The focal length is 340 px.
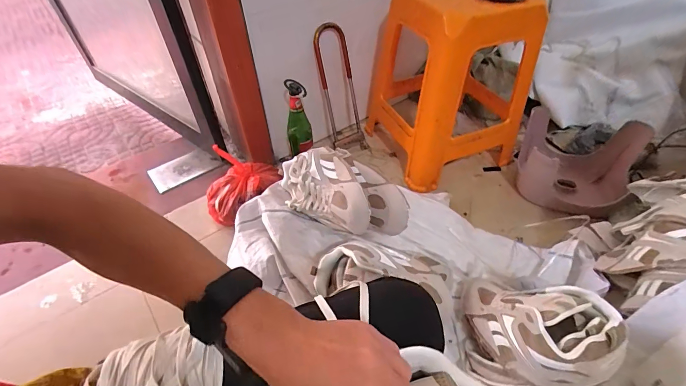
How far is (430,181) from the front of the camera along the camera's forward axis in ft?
3.20

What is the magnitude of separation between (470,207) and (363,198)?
21.46 inches

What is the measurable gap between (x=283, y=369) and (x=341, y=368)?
40 millimetres

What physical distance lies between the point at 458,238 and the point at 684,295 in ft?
1.23

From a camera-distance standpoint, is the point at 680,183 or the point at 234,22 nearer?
the point at 680,183

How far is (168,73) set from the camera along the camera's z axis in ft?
4.02

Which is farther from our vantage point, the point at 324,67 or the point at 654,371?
the point at 324,67

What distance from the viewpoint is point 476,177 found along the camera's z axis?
1.05 meters

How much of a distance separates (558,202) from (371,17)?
2.504ft

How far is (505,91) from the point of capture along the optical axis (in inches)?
43.42

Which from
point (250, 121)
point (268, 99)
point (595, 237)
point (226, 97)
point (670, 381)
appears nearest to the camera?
point (670, 381)

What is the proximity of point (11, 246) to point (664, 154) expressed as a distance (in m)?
1.72

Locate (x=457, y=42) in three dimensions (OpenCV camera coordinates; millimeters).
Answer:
(264, -348, 781)

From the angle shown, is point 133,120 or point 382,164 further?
point 133,120

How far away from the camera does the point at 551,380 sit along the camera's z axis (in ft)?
1.55

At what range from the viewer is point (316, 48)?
38.85 inches

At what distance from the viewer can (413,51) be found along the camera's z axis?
1.04 meters

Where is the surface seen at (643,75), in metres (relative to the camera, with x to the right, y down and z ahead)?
(0.951, -0.373, 1.066)

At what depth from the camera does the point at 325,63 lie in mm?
1062

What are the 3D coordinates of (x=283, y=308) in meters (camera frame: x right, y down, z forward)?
(-0.046, 0.088, 0.258)

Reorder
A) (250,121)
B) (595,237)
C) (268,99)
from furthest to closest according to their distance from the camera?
(268,99)
(250,121)
(595,237)

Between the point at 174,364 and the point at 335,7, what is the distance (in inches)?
34.56

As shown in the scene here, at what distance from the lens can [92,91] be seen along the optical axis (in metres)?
1.32
